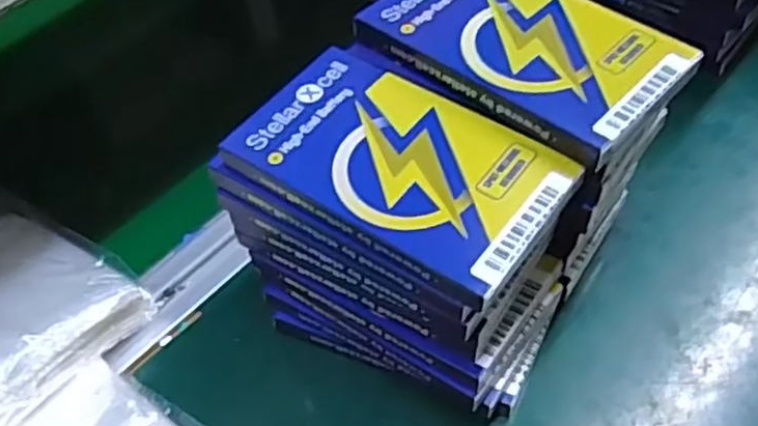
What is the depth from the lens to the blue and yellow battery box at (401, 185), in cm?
30.7
